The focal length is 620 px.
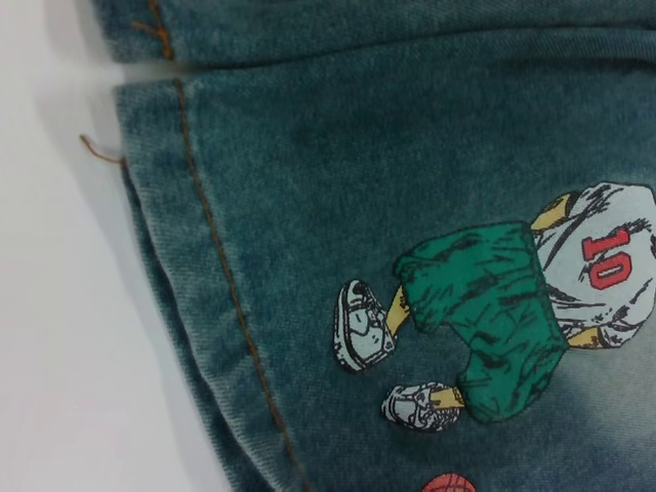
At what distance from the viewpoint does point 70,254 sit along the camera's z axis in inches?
6.10

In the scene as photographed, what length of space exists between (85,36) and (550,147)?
0.156m

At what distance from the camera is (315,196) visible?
0.601 feet

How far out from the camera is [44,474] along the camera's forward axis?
14.9 cm

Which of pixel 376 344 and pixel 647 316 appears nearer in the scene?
pixel 376 344

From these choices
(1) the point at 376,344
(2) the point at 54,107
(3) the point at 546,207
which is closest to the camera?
(2) the point at 54,107

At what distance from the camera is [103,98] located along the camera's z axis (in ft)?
0.527

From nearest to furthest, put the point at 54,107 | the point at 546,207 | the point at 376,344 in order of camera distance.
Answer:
the point at 54,107, the point at 376,344, the point at 546,207

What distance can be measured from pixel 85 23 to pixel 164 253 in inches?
2.44

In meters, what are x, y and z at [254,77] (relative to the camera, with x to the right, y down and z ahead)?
(-0.018, -0.046, 0.167)

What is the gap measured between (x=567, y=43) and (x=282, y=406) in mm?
151

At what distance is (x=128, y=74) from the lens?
16.4 cm

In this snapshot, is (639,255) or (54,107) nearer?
(54,107)

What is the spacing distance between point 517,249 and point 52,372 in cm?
15.1

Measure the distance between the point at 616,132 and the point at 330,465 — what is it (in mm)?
163

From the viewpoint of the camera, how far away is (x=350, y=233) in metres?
0.187

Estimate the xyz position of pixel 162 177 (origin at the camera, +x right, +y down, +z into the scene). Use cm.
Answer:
(-4.0, -1.8, 15.9)

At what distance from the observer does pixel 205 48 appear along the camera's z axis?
165 millimetres

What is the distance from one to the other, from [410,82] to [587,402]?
0.129 metres

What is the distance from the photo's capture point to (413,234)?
198mm

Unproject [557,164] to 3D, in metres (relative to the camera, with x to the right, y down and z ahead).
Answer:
(0.084, -0.030, 0.225)

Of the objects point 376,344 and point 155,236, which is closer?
point 155,236

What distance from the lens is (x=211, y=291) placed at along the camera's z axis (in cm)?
16.4
